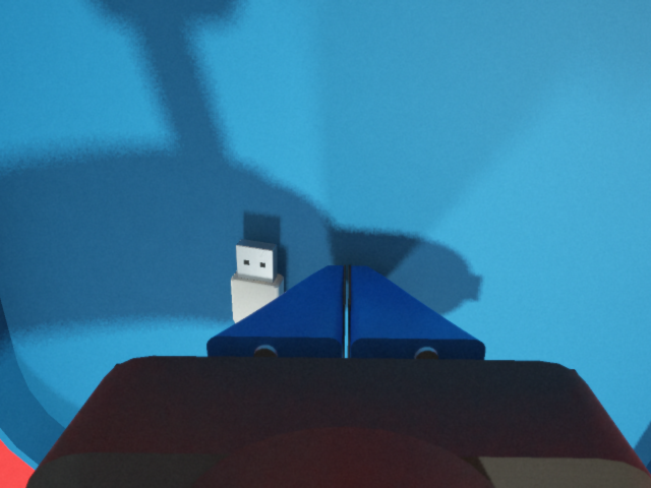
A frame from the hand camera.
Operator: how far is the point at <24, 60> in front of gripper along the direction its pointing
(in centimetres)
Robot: ~1.4 cm
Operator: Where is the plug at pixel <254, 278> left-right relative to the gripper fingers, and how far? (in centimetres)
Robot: left 2.9 cm
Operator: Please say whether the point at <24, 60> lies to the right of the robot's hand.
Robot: no
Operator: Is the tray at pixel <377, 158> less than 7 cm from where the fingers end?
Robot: yes
